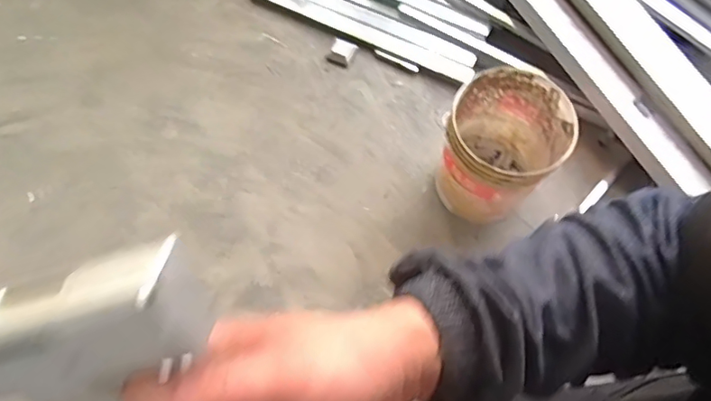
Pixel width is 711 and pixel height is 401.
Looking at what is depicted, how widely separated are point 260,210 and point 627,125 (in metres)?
1.087

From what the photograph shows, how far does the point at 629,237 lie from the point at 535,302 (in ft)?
0.269

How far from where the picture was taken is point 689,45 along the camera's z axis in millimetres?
1590

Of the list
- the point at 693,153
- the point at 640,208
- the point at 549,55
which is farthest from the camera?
the point at 549,55

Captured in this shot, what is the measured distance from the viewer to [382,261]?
4.685 ft

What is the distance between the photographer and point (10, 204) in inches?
59.11

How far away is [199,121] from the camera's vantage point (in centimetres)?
160.4

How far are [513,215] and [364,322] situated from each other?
132.1 cm

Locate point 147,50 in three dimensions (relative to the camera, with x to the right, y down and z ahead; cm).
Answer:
(-68.4, -49.4, 167.5)

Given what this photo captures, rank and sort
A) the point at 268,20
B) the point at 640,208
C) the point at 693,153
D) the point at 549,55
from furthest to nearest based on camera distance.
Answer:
the point at 268,20 > the point at 549,55 > the point at 693,153 > the point at 640,208

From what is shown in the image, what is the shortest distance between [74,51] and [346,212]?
1046mm

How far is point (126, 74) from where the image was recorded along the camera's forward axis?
5.459 ft

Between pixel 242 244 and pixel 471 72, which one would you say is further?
pixel 471 72

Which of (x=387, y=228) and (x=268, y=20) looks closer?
(x=387, y=228)

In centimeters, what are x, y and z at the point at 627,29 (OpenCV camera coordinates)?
(80.2, -50.4, 150.1)

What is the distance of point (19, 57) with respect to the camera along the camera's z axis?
1.654 m

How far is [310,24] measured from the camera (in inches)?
67.99

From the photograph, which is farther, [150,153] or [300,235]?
[150,153]

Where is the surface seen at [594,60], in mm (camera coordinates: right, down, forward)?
(706, -415, 1507)

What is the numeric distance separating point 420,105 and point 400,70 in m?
0.152

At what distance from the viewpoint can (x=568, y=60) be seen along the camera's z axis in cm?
153.3

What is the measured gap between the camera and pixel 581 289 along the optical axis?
0.974 ft

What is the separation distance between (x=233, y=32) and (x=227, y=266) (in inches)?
32.64
